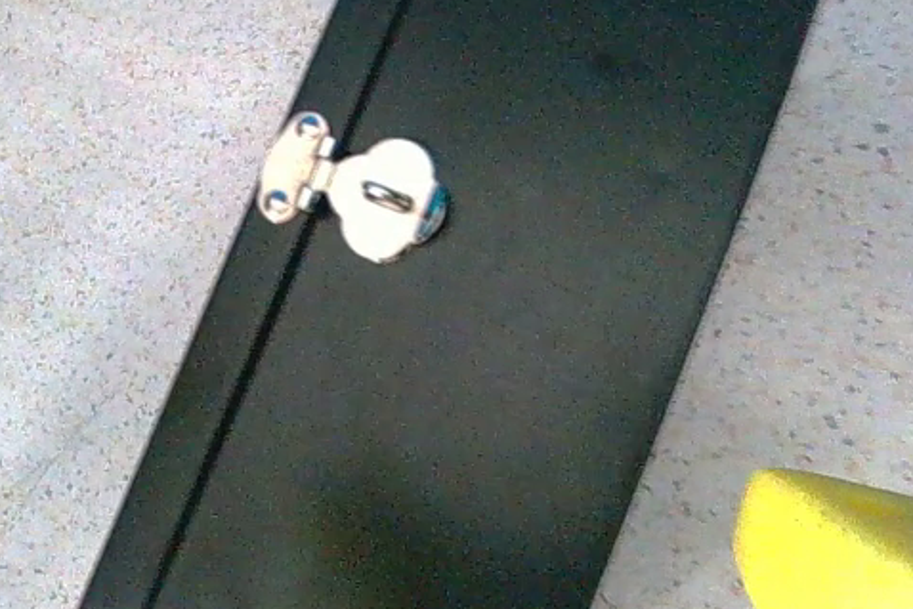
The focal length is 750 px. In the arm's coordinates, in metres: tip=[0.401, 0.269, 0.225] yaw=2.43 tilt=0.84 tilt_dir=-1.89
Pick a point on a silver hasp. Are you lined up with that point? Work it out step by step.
Silver hasp: at (356, 193)
Where the gripper would land, going straight down: (584, 477)
Error right in the picture ≈ -0.014 m
Error up in the picture ≈ 0.056 m
Picture right, in the arm's axes = (cos(yaw), sin(yaw)) = (cos(2.43), sin(2.43)) = (-0.757, 0.653)
Picture up, in the arm's axes = (-sin(yaw), cos(yaw)) = (-0.653, -0.757)
Move = error right × picture right + error up × picture up = -0.014 × (-0.757, 0.653) + 0.056 × (-0.653, -0.757) = (-0.026, -0.052) m
Goal = tip + move = (0.401, 0.269) + (-0.026, -0.052) = (0.375, 0.217) m
Distance to move = √((-0.026)² + (-0.052)²) = 0.058 m
Lined up (within 0.02 m)? 0.058 ≥ 0.02, so no
